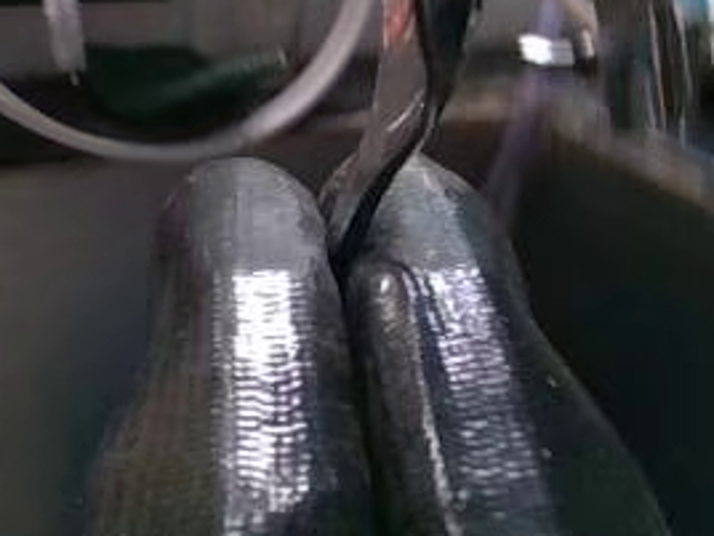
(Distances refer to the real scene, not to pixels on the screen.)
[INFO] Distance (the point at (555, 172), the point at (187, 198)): 43.5 cm
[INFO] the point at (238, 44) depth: 45.3 cm
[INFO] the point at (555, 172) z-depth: 50.6 cm
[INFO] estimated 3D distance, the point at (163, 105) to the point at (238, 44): 5.9 cm
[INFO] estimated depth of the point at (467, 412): 6.6 cm
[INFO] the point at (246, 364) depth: 6.7 cm
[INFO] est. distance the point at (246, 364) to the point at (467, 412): 1.4 cm
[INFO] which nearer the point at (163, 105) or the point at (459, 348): the point at (459, 348)
